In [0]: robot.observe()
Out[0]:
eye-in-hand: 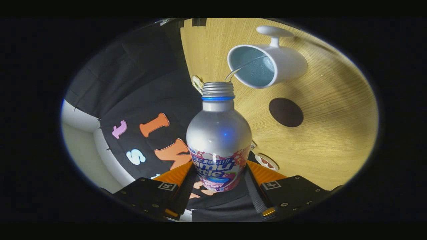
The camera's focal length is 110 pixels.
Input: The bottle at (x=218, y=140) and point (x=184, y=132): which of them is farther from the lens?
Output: Point (x=184, y=132)
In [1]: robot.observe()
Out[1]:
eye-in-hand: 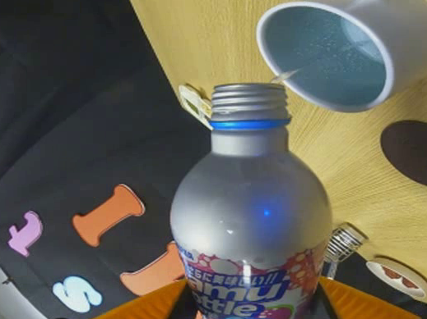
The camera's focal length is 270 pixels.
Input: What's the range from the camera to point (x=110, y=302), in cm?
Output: 59.7cm
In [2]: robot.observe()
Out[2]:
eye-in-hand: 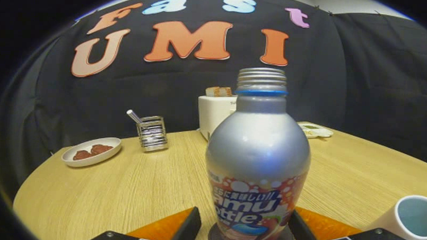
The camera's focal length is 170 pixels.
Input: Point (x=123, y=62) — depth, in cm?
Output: 52.7cm
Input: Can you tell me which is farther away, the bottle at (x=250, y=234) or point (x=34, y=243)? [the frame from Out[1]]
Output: Point (x=34, y=243)
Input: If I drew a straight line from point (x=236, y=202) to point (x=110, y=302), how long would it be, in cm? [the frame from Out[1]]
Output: 72.7cm
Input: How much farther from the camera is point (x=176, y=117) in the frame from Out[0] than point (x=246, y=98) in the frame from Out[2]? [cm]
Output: 54.7cm
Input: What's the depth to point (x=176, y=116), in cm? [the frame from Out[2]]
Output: 60.6cm
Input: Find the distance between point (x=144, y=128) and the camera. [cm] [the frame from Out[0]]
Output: 59.7cm
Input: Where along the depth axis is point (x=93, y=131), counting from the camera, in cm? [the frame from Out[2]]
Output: 55.6cm
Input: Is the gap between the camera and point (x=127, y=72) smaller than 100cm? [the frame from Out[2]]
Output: Yes
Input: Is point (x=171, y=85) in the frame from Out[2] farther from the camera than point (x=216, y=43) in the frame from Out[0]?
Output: Yes
